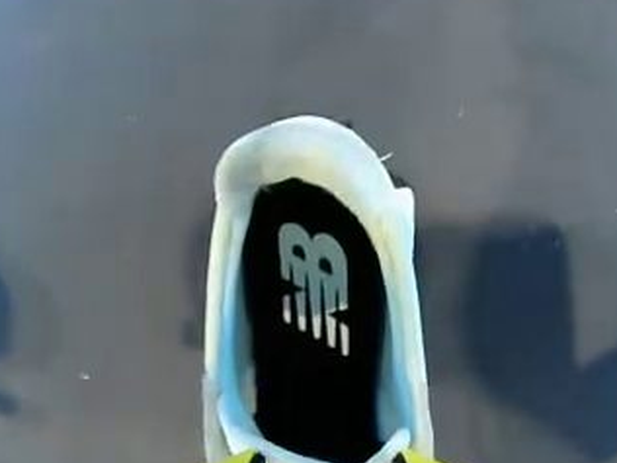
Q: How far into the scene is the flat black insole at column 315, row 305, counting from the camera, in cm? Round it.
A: Around 18 cm.
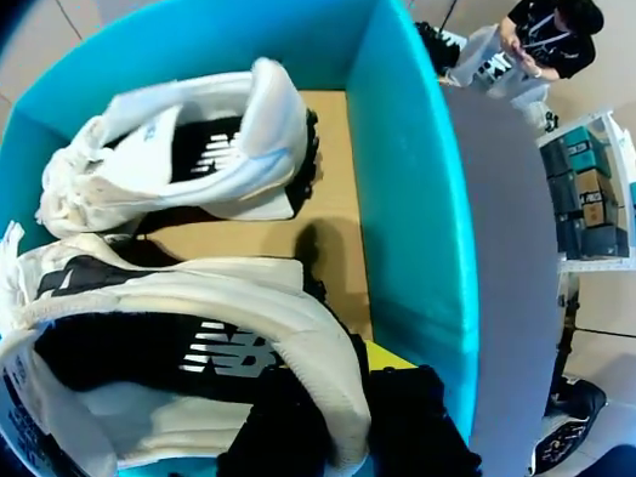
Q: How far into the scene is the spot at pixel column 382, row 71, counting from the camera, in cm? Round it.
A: Around 14 cm.
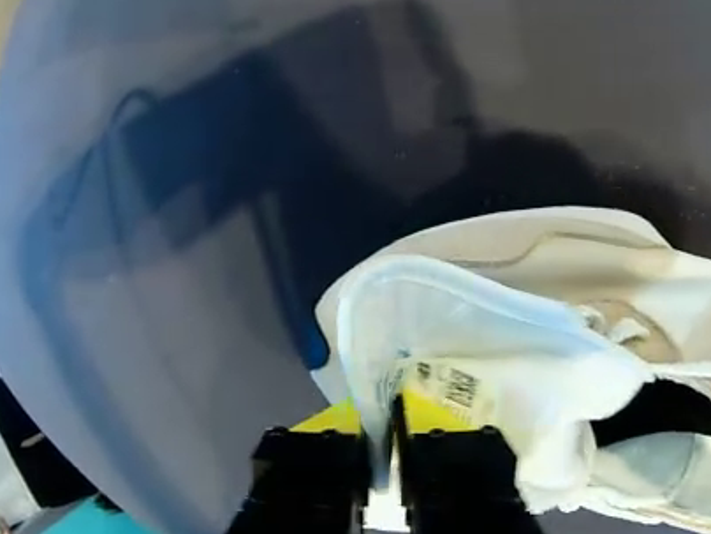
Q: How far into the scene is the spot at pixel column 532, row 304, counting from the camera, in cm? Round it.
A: Around 9 cm.
